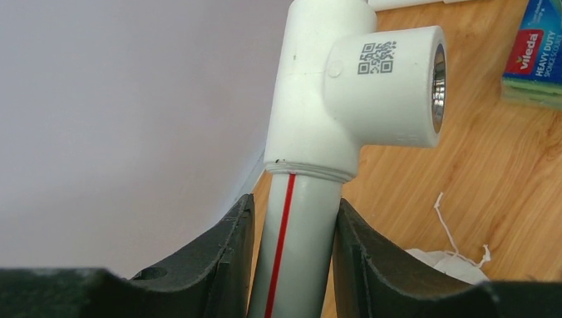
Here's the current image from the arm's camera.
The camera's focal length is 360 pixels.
### Is it the point at (299, 45) or the point at (464, 135) that's closer to the camera?
point at (299, 45)

### From this vantage point, how far off is the pipe at (284, 293) (inches)? Number only.
4.3

### Less than 10 inches from the camera: is that where the point at (337, 141) is? Yes or no?
yes

### How far into the scene is the open tee at (330, 84), counting from the camera (inches)? Number only.
4.4

### the depth at the point at (170, 133) (inches)? Number only.
19.4

### From this vantage point, how far off is the point at (238, 166) (inches)? Number only.
24.3

